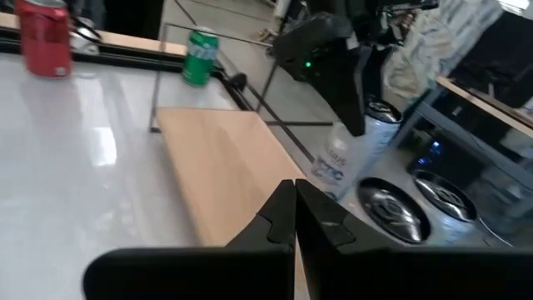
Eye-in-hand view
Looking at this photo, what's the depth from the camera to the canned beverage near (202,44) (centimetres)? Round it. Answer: Somewhere near 58 cm.
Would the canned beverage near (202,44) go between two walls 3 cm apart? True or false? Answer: false
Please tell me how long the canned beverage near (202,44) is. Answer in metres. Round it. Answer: close to 0.13 m
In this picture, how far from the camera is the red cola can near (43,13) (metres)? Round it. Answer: That's 0.41 m.
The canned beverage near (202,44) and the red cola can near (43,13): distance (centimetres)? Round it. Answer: 27 cm
